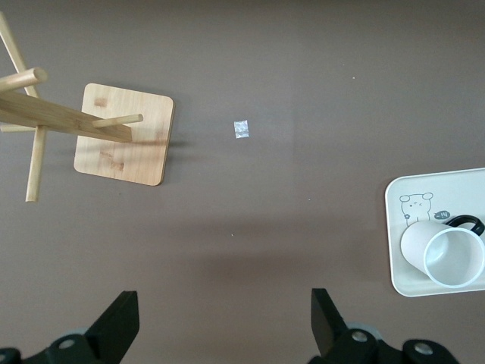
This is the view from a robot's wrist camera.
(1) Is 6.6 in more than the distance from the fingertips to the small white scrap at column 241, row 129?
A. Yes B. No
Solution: B.
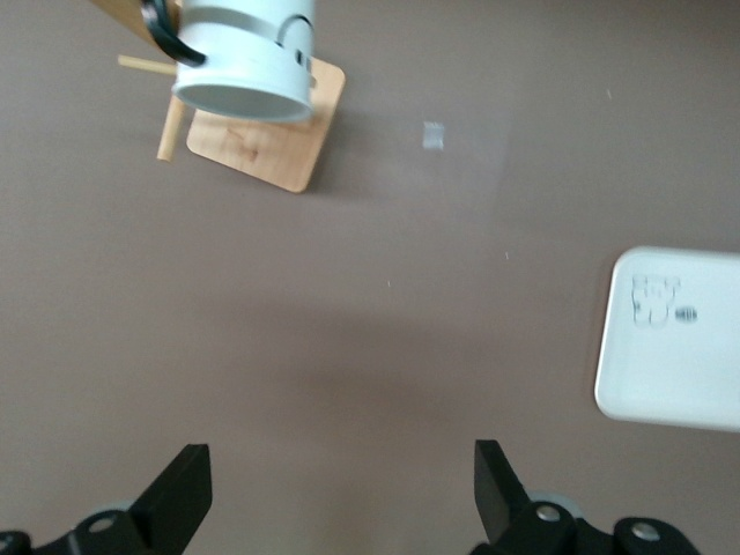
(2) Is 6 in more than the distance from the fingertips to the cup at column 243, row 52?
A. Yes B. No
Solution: B.
